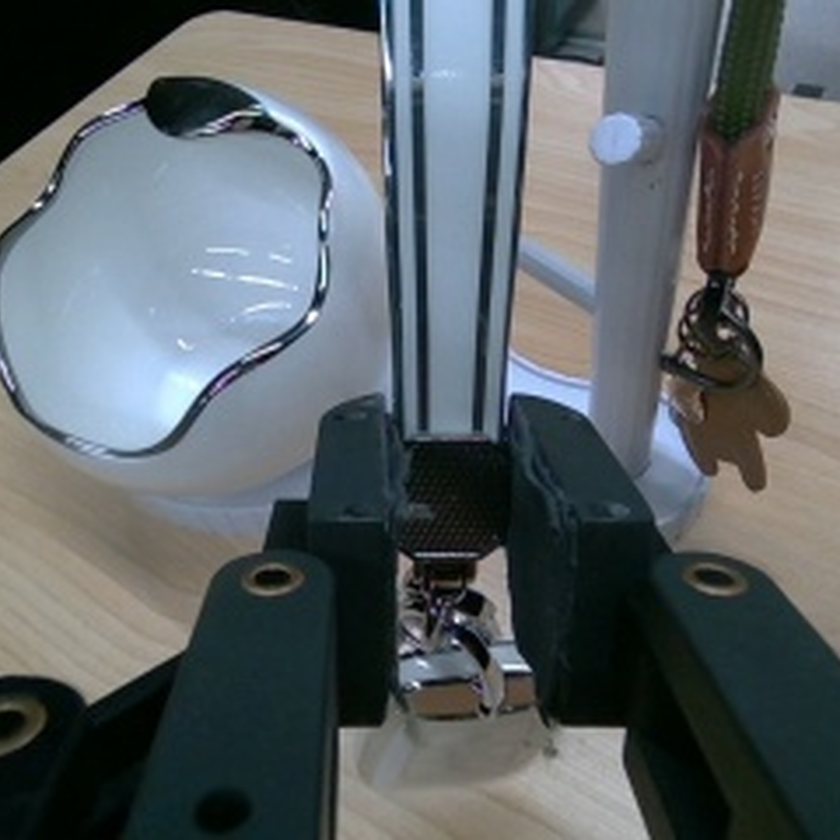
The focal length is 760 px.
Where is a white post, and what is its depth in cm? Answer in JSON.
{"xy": [652, 225], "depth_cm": 16.5}
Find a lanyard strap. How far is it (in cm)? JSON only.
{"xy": [453, 211], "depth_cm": 8.5}
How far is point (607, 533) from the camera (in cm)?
7.6
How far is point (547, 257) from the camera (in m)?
0.19
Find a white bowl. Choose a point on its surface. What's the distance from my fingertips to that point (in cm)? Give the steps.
Where the fingertips would meet: at (447, 463), depth ~ 11.2 cm
White bowl: at (173, 299), depth ~ 29.4 cm
Ahead = object depth - fingertip depth = 29.4 - 11.2 = 18.2 cm
Right of the fingertips ~ -9.2 cm
Down from the fingertips ~ -5.3 cm
Total distance = sqrt(ahead**2 + right**2 + down**2) = sqrt(18.2**2 + (-9.2)**2 + (-5.3)**2) = 21.1 cm
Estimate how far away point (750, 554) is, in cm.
23.2
